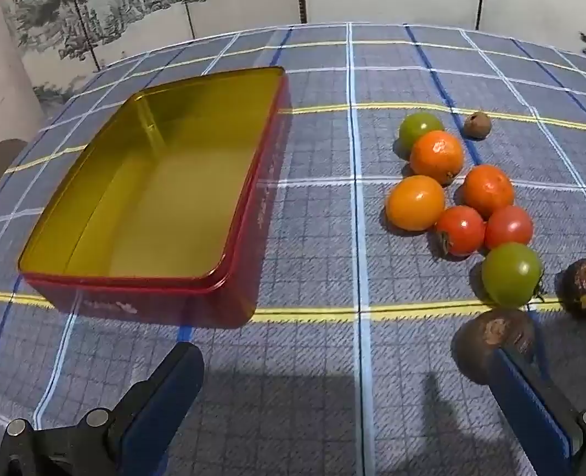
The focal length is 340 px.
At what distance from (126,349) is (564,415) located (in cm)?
22.0

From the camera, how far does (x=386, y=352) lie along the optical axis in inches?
6.48

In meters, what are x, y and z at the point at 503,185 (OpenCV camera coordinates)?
(0.137, -0.036, 0.189)

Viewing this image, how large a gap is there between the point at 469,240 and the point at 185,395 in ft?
0.545

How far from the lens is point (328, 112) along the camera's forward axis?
316 millimetres

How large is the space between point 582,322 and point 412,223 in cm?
13.0

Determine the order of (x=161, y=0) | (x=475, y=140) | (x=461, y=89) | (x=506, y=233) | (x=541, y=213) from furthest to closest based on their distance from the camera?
(x=161, y=0) → (x=461, y=89) → (x=475, y=140) → (x=541, y=213) → (x=506, y=233)

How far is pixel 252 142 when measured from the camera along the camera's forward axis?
301mm

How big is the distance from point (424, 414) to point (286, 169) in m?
0.204

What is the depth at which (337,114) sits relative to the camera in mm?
313

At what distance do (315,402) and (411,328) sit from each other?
65mm

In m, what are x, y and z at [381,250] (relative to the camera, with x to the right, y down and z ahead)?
(0.055, 0.008, 0.206)

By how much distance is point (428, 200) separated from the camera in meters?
0.190

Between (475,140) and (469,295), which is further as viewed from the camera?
(475,140)

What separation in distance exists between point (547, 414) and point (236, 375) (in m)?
0.150

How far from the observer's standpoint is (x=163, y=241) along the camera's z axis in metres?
0.239

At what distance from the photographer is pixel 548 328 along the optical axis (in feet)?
0.492

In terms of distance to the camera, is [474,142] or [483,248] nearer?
[483,248]

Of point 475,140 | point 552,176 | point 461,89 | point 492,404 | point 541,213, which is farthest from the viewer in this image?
point 461,89

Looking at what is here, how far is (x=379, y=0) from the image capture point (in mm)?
734

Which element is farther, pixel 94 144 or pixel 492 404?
pixel 94 144

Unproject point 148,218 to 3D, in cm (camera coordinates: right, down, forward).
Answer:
(-11.9, -1.6, 25.8)

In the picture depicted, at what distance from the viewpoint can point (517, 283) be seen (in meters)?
0.145
